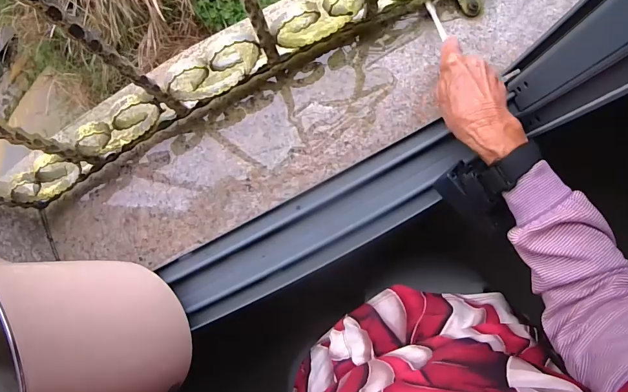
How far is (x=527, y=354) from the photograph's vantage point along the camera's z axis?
0.278m

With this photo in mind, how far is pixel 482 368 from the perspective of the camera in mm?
231

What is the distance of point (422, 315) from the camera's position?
14.49 inches

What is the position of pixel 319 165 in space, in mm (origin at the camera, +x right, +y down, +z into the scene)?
(7, -33, 435)

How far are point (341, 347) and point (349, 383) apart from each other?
0.065m

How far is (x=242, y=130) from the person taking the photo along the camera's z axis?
44.3 cm

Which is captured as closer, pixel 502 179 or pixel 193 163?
pixel 502 179

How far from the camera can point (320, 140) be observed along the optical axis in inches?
17.22

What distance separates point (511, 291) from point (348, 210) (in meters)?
0.226

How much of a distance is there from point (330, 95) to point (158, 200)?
0.778ft

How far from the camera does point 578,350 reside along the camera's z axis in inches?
9.13

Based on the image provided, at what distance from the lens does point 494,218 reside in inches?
12.91

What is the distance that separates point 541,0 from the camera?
42.9cm

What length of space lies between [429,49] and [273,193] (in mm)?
249

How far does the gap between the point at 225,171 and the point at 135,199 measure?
0.398 feet

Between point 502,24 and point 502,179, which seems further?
point 502,24

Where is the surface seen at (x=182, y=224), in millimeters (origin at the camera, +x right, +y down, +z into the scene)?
(-153, 36, 443)

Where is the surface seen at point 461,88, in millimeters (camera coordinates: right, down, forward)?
(130, -94, 325)

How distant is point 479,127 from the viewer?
314 mm

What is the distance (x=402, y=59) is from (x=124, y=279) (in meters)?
0.396
